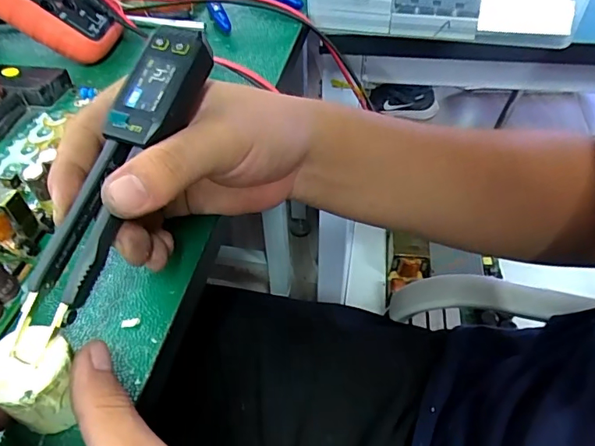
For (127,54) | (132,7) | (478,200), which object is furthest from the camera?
(132,7)

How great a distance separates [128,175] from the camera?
0.178m

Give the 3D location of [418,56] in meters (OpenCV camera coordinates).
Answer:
(0.108, -0.148, 0.434)

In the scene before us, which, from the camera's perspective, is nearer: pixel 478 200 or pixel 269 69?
pixel 478 200

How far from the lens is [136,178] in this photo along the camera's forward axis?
0.178 meters

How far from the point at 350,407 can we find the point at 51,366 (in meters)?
0.268

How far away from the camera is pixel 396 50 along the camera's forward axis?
427mm

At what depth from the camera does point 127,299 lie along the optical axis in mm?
227

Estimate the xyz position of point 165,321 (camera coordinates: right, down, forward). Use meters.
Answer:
(-0.060, 0.045, 0.218)

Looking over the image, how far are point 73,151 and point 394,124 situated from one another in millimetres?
171

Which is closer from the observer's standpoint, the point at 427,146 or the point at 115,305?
the point at 115,305

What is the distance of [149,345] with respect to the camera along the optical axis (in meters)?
0.209

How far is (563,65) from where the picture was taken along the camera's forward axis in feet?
1.397

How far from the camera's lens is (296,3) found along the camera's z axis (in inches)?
16.52

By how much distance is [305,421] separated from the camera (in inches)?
14.90

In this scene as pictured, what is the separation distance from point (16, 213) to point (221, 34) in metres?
0.254

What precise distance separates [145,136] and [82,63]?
245 mm

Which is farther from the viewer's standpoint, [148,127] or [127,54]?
[127,54]

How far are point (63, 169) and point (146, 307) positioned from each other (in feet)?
0.241

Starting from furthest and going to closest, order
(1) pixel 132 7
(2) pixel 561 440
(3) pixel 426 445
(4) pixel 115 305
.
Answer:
(1) pixel 132 7 > (3) pixel 426 445 > (2) pixel 561 440 > (4) pixel 115 305

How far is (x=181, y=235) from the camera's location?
250 mm

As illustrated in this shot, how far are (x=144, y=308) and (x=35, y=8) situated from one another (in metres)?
0.262

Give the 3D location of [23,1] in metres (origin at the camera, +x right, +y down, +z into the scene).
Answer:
(-0.198, -0.160, 0.345)
